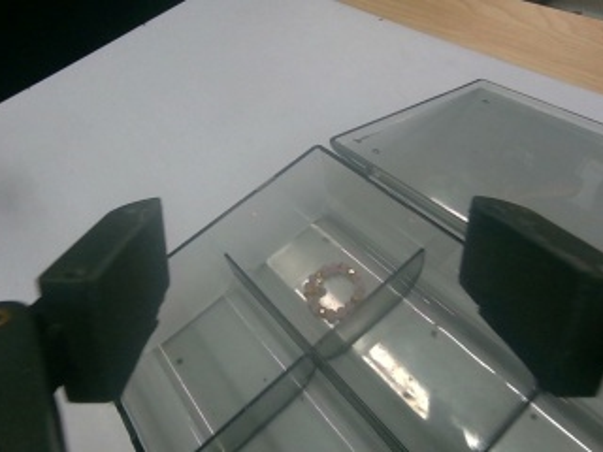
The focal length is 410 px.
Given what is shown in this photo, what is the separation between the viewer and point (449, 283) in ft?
0.560

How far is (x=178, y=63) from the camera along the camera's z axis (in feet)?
1.125

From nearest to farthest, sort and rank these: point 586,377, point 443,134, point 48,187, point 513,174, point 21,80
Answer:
1. point 586,377
2. point 513,174
3. point 443,134
4. point 48,187
5. point 21,80

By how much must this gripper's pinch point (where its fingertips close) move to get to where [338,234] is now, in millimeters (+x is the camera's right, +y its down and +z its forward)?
(14, -2, 92)

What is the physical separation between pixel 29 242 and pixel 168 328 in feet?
0.413

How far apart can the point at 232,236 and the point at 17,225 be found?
174 mm

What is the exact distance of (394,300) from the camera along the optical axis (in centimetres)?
17.4

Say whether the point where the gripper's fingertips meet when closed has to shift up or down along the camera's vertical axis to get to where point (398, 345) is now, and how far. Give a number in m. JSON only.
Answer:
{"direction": "down", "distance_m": 0.042}

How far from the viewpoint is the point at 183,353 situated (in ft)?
0.600

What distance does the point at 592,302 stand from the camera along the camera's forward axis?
0.222 feet

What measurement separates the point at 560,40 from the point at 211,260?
0.294m

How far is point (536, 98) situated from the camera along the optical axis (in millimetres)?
240

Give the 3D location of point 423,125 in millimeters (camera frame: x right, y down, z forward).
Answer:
(72, -60, 245)

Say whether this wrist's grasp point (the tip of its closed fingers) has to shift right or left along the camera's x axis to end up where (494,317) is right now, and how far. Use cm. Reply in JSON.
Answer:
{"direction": "right", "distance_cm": 3.7}

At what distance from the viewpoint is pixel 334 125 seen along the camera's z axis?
0.261 meters

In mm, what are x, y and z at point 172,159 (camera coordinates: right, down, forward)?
(-86, -45, 269)

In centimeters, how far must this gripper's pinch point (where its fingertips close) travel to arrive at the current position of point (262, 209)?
7.2

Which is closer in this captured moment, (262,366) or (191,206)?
(262,366)

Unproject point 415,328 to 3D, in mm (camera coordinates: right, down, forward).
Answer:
(47, 42, 170)

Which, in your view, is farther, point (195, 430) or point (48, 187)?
point (48, 187)

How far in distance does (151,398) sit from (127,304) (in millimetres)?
120

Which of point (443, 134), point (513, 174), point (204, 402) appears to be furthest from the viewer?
point (443, 134)

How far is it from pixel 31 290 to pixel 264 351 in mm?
145

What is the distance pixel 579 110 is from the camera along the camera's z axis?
22.9cm

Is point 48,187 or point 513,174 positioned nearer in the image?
point 513,174

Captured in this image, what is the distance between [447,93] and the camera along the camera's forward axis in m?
0.257

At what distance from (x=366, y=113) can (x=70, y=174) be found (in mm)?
206
